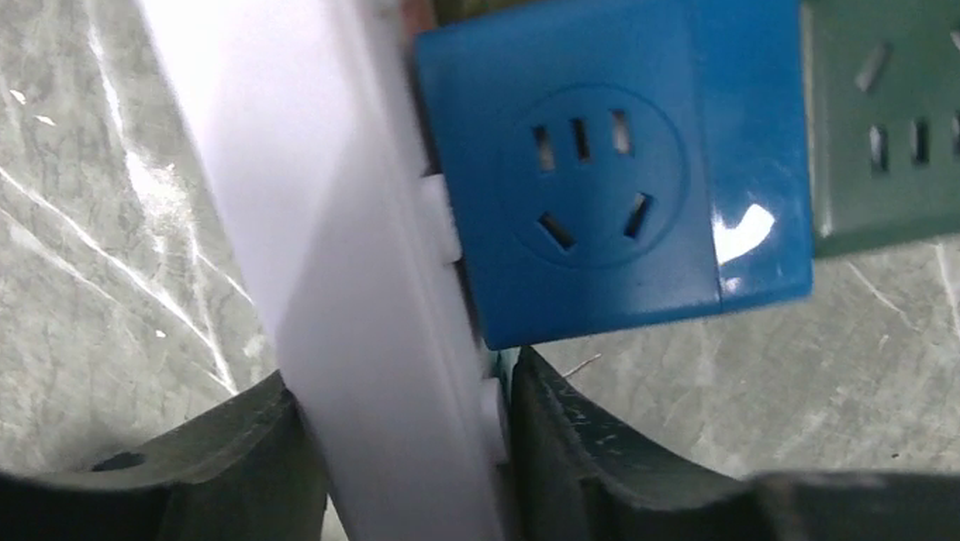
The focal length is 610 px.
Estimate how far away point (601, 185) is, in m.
0.098
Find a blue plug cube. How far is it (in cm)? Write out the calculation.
Pixel: (614, 93)
Edge pixels: (449, 192), (804, 117)
Size in the image = sqrt((804 - 449)^2 + (192 - 117)^2) = 363 px
True size ≈ 5.6 cm
Depth = focal length * true size / size in the image = 610 * 5.6 / 363 = 9.4 cm
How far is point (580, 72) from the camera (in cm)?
9.3
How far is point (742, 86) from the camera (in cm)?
9.1
